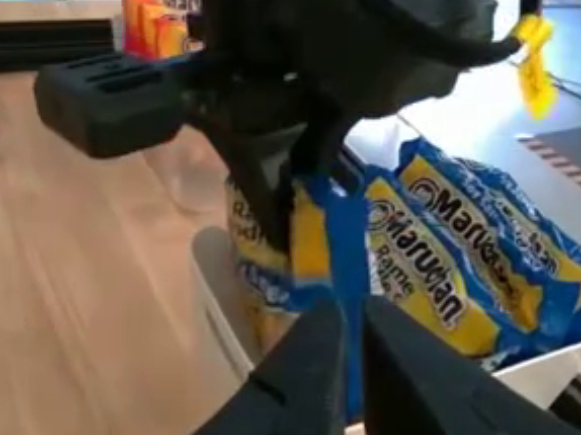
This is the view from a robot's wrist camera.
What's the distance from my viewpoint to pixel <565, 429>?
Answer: Approximately 6.3 cm
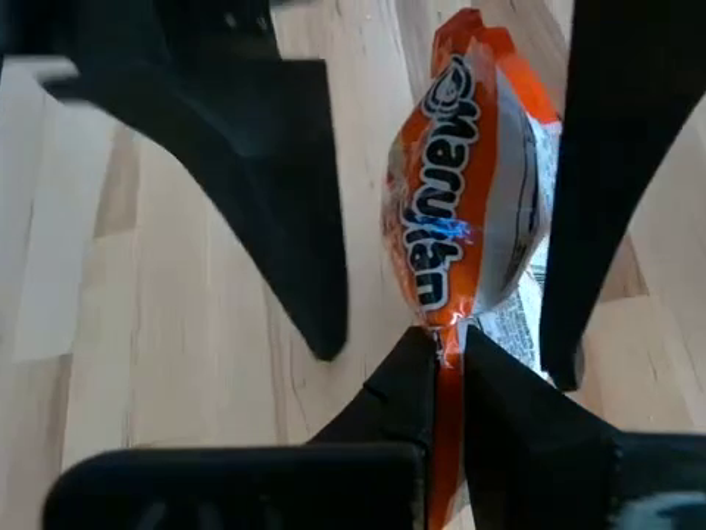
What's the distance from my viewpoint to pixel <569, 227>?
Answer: Approximately 7.7 cm
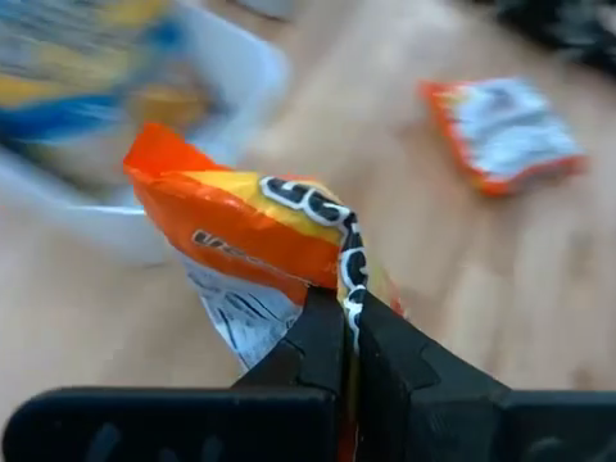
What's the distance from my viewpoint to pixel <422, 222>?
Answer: Approximately 32.1 cm
